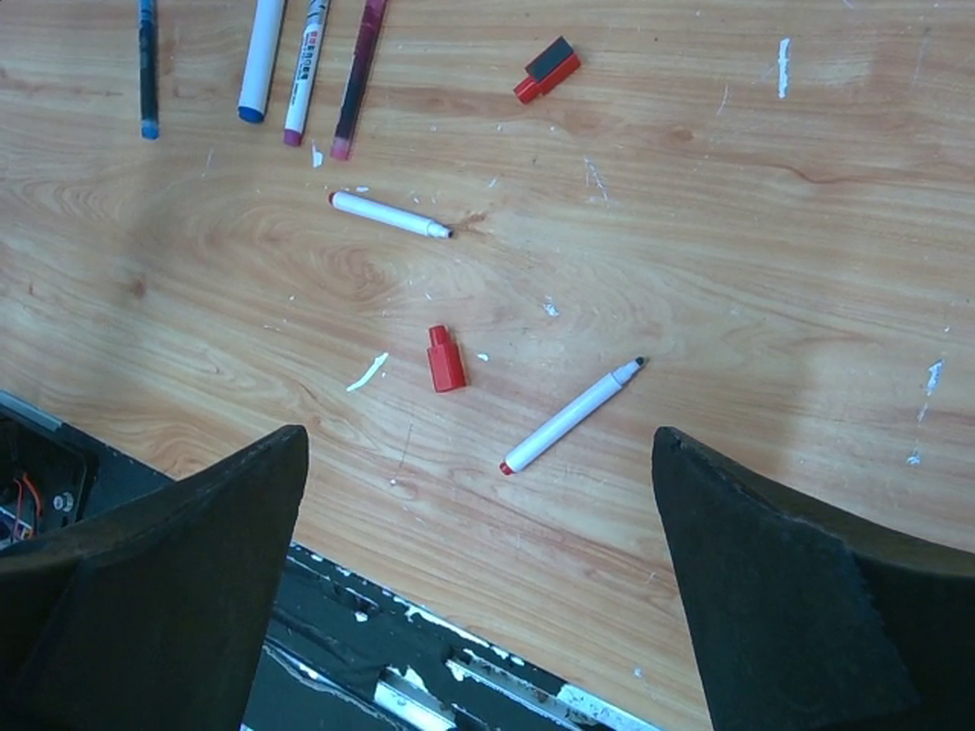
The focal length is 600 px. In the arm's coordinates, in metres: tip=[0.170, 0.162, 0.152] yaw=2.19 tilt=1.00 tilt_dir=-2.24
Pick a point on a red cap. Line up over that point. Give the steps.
Red cap: pixel (445, 354)
Where the gripper would land: (592, 424)
Error right in the picture ≈ -0.072 m
Error up in the picture ≈ 0.035 m
Picture right, in the arm's axes = (cos(yaw), sin(yaw)) = (cos(2.19), sin(2.19)) = (-0.580, 0.814)
Picture up, in the arm's axes = (-sin(yaw), cos(yaw)) = (-0.814, -0.580)
Move = error right × picture right + error up × picture up = -0.072 × (-0.580, 0.814) + 0.035 × (-0.814, -0.580) = (0.013, -0.079) m
Target = tip + move = (0.170, 0.162) + (0.013, -0.079) = (0.183, 0.083) m
Length of the move = √(0.013² + (-0.079)²) = 0.080 m
Already lined up (within 0.02 m)? 0.080 ≥ 0.02, so no
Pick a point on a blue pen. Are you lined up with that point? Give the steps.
Blue pen: pixel (150, 41)
Where the gripper would land: (592, 424)
Error right in the picture ≈ -0.313 m
Error up in the picture ≈ 0.270 m
Picture right, in the arm's axes = (cos(yaw), sin(yaw)) = (cos(2.19), sin(2.19)) = (-0.580, 0.814)
Picture up, in the arm's axes = (-sin(yaw), cos(yaw)) = (-0.814, -0.580)
Move = error right × picture right + error up × picture up = -0.313 × (-0.580, 0.814) + 0.270 × (-0.814, -0.580) = (-0.038, -0.411) m
Target = tip + move = (0.170, 0.162) + (-0.038, -0.411) = (0.132, -0.249) m
Length of the move = √((-0.038)² + (-0.411)²) = 0.413 m
Lined up (within 0.02 m)? 0.413 ≥ 0.02, so no
